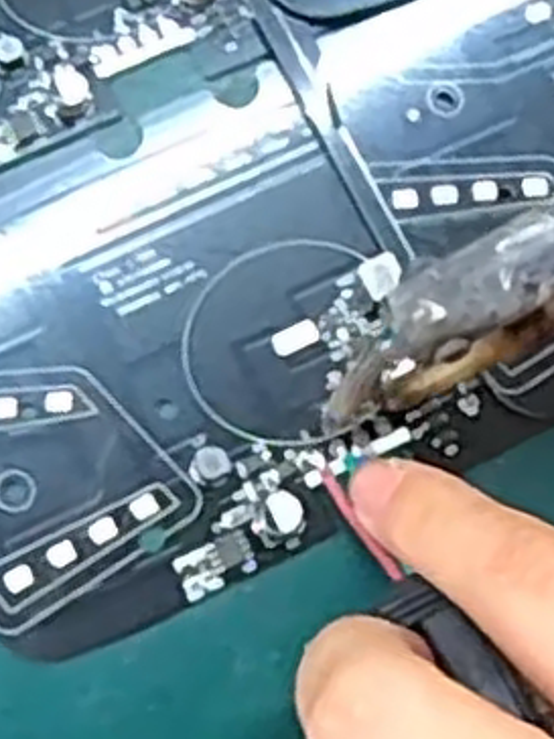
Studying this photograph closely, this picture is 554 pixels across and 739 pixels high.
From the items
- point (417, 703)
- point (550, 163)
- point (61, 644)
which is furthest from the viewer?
point (550, 163)

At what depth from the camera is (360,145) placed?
0.219 metres

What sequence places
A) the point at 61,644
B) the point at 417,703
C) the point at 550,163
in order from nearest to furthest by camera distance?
the point at 417,703, the point at 61,644, the point at 550,163

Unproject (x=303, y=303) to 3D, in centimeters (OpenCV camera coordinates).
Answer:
(0.4, -1.1, 21.5)

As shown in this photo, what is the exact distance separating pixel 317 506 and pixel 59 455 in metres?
0.042

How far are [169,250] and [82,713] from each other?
0.248 feet

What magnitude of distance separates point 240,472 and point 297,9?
84 mm

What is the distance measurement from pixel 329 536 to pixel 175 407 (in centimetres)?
3.2

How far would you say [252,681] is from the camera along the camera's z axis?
0.200m

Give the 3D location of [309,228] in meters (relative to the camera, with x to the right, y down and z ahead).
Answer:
(0.005, -0.024, 0.217)

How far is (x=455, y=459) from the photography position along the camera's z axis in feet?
0.695

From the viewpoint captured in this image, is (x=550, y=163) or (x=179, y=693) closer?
(x=179, y=693)

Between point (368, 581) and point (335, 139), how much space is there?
74 millimetres

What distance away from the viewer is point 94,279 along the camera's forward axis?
0.211 m

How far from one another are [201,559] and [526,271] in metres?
0.069

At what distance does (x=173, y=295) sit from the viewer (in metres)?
0.212

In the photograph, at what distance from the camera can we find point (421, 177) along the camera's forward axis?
8.64 inches

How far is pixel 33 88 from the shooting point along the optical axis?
217 mm

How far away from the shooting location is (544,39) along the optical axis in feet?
0.750

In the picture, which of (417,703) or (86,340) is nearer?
(417,703)

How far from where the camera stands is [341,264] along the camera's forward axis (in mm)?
217

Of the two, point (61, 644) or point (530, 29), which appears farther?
point (530, 29)

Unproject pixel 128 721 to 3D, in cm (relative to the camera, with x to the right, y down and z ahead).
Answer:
(-2.3, 5.4, 19.7)
